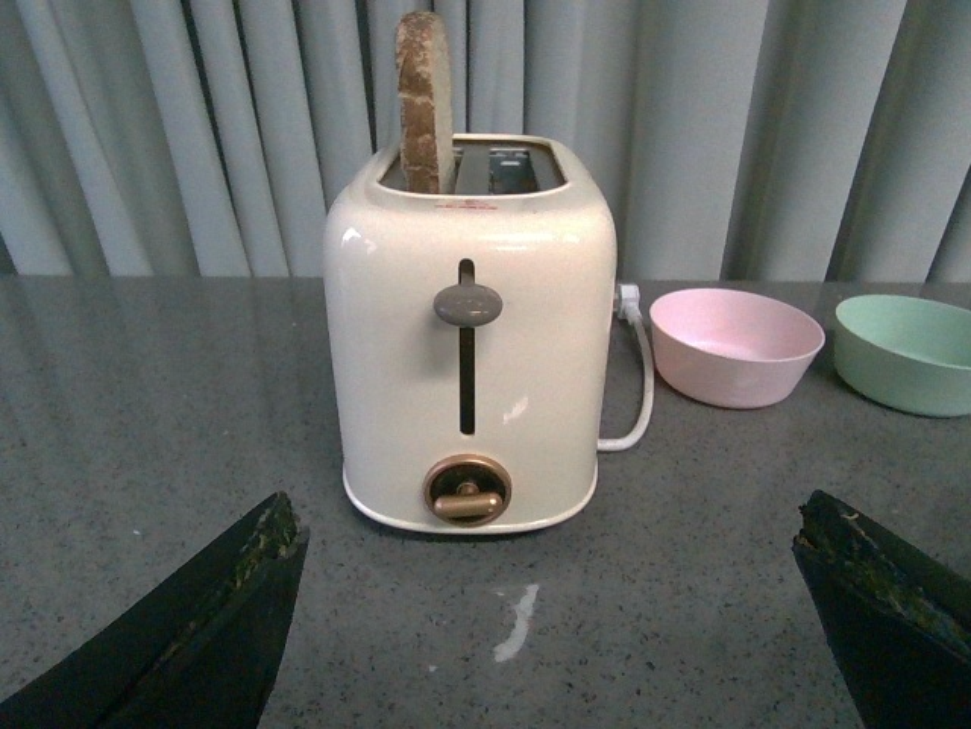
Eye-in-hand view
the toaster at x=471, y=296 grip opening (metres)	0.118
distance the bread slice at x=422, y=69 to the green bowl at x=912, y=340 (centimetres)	43.1
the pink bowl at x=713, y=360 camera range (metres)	0.387
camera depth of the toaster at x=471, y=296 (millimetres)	211
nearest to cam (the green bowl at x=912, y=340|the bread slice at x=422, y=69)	bread slice
